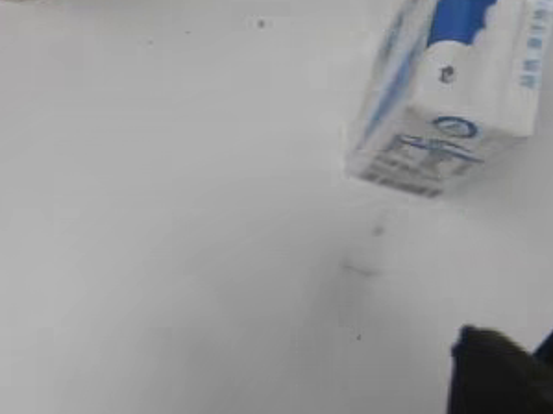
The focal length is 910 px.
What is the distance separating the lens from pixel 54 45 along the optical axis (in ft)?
1.27

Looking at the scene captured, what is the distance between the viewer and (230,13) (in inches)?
15.64

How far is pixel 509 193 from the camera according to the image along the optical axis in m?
0.40

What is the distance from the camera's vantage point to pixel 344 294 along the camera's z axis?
381 millimetres

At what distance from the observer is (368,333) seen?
1.244ft

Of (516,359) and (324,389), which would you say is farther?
(324,389)

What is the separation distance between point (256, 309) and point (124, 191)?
7.3 centimetres

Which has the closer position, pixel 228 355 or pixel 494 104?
pixel 494 104

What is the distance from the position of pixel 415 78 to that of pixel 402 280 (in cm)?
12.2

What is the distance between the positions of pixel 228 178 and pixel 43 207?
79mm

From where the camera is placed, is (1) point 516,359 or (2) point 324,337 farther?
(2) point 324,337

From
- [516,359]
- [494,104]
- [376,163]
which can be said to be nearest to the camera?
[516,359]

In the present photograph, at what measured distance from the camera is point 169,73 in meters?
0.39

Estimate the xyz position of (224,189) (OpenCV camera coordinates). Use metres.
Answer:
(-0.022, -0.007, 0.383)

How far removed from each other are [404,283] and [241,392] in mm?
80

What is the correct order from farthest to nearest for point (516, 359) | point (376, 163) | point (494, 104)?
point (376, 163) > point (494, 104) > point (516, 359)

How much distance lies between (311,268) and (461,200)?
2.73 inches

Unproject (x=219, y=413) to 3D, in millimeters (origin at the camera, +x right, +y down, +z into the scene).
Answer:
(-23, 81, 366)

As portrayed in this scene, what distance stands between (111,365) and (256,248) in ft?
0.25

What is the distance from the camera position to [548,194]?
1.305 feet

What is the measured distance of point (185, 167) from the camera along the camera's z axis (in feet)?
1.26

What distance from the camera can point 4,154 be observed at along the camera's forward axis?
37.6 centimetres

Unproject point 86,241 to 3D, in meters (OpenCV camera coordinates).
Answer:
(-0.079, 0.014, 0.373)
